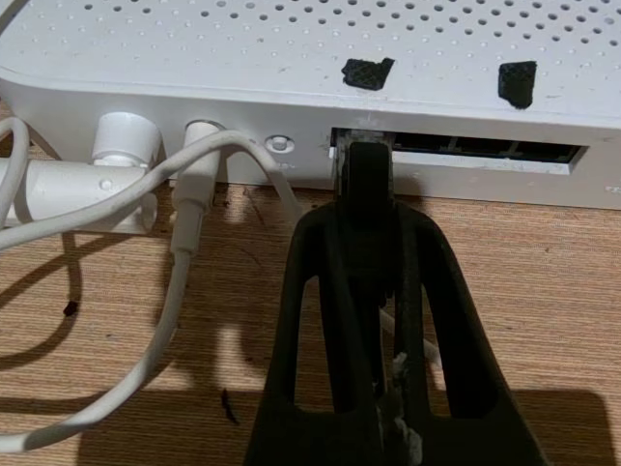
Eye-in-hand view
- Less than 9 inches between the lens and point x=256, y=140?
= Yes.
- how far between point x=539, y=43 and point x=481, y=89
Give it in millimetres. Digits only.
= 18
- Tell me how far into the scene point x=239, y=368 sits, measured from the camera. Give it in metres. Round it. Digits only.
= 0.13
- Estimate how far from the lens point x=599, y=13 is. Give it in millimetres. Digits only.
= 134
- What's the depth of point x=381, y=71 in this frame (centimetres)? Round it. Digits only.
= 13
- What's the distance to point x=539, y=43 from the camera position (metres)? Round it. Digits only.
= 0.13
